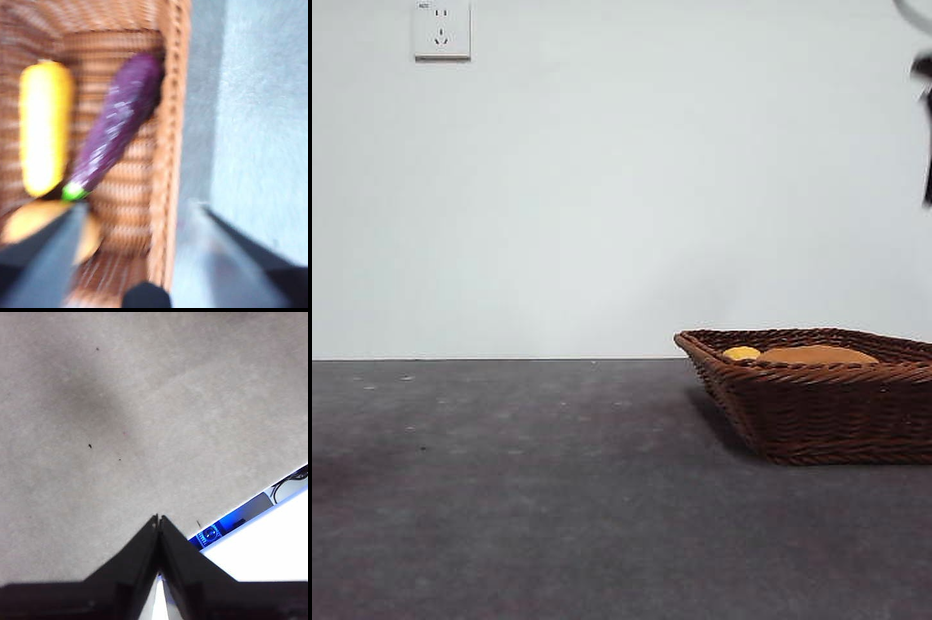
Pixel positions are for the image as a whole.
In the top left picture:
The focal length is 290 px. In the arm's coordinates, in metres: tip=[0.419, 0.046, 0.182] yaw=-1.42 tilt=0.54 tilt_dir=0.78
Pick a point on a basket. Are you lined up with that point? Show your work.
Basket: at (169, 126)
Spot straight below the gripper: (197, 187)
Error right in the picture ~ -0.013 m
Error up in the picture ~ 0.053 m
Picture right, in the arm's axes = (cos(yaw), sin(yaw)) = (cos(-1.42), sin(-1.42)) = (0.150, -0.989)
Picture up, in the arm's axes = (-sin(yaw), cos(yaw)) = (0.989, 0.150)
Move = error right * picture right + error up * picture up = -0.013 * (0.150, -0.989) + 0.053 * (0.989, 0.150) = (0.050, 0.021) m
Target = tip + move = (0.419, 0.046) + (0.050, 0.021) = (0.469, 0.067) m
Length of the move = sqrt(0.050**2 + 0.021**2) = 0.054 m
Lined up (within 0.02 m)? 0.054 >= 0.02, so no
